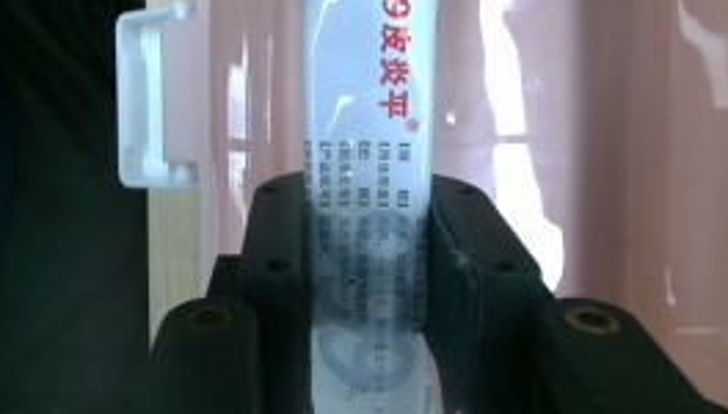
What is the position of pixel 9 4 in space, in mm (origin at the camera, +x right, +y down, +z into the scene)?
(-195, -112, 309)

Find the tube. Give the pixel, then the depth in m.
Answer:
(368, 75), 0.089 m

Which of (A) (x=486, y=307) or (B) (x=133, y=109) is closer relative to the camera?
(A) (x=486, y=307)

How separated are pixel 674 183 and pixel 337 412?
0.692ft

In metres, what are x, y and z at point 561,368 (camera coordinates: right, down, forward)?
(0.021, 0.018, 0.068)

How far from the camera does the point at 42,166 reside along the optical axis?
316 millimetres

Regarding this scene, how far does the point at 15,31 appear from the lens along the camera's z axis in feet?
1.02

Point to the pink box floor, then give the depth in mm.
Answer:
(721, 133), 254 mm

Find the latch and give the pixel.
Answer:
(155, 97)

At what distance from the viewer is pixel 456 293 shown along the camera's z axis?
0.275ft

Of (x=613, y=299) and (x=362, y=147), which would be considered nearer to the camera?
(x=362, y=147)

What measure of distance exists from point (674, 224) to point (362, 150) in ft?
0.69

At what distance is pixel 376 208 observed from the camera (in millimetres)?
93

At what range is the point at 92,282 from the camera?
0.32 metres

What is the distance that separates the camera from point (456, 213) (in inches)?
3.69

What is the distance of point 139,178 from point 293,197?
0.237 ft

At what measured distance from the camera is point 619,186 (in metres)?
0.26

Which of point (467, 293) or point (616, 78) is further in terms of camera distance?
point (616, 78)

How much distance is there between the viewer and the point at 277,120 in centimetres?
24.8

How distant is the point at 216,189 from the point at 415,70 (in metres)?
0.07
